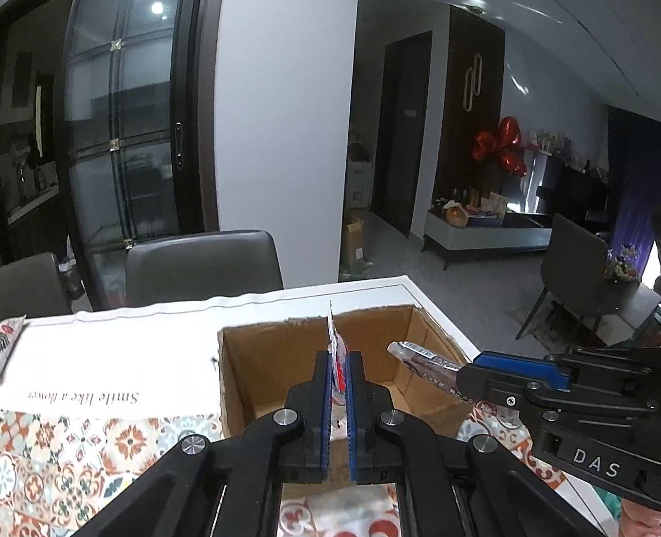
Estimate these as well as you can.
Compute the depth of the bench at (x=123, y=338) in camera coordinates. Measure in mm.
468

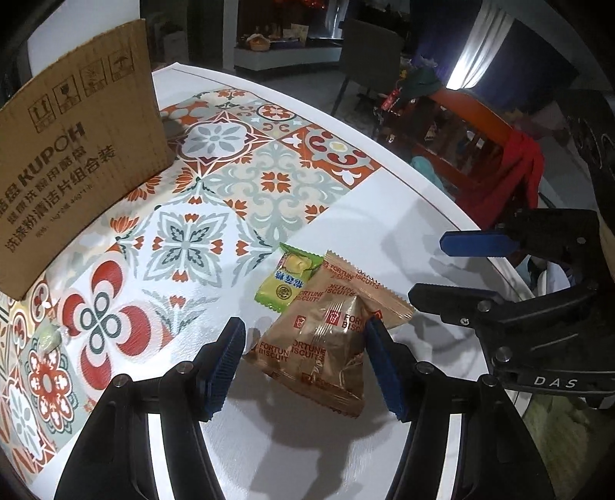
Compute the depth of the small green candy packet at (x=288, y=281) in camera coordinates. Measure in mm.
144

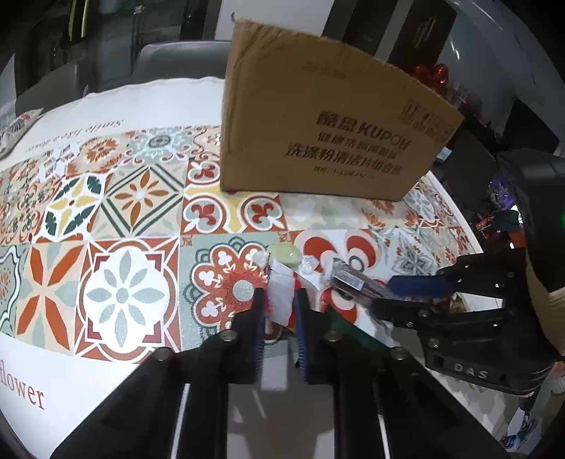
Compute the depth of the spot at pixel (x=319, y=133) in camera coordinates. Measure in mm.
155

